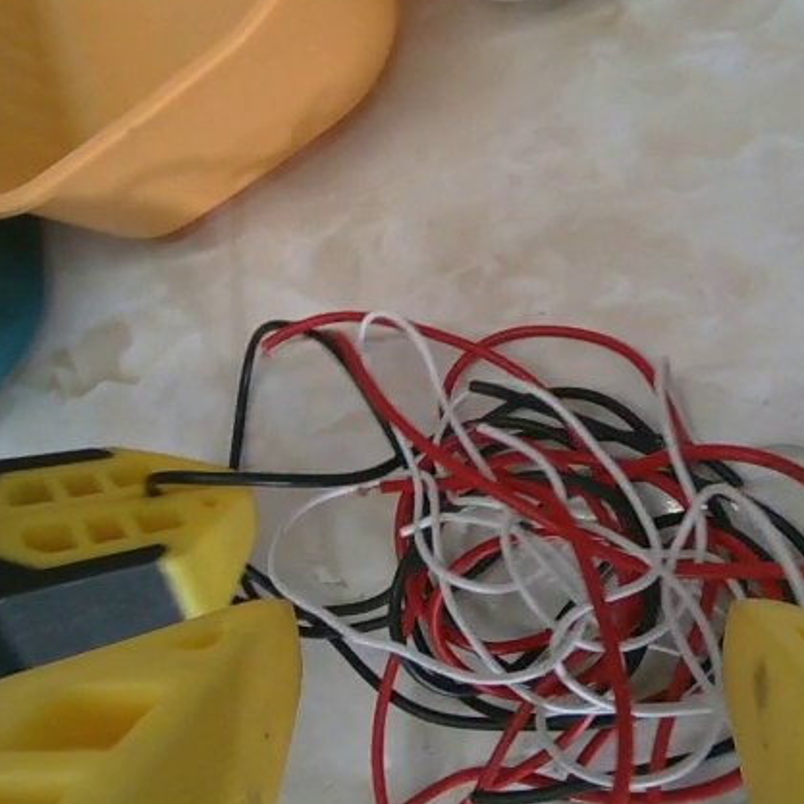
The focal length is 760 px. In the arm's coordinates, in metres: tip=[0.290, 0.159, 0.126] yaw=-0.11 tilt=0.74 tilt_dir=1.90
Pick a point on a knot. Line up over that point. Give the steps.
Knot: at (565, 517)
Spot straight below the gripper: (661, 574)
Offset right in the image ≈ -0.025 m
Offset up in the image ≈ 0.013 m
Image right, in the arm's axes = (cos(yaw), sin(yaw)) = (cos(-0.11), sin(-0.11)) = (0.994, -0.110)
Image up, in the arm's axes = (-sin(yaw), cos(yaw)) = (0.110, 0.994)
Move = offset right * image right + offset up * image up = -0.025 * (0.994, -0.110) + 0.013 * (0.110, 0.994) = (-0.023, 0.016) m
Target = tip + move = (0.290, 0.159) + (-0.023, 0.016) = (0.267, 0.175) m
Length of the move = sqrt((-0.023)^2 + 0.016^2) = 0.028 m
Lined up already (within 0.02 m)? 0.028 >= 0.02, so no
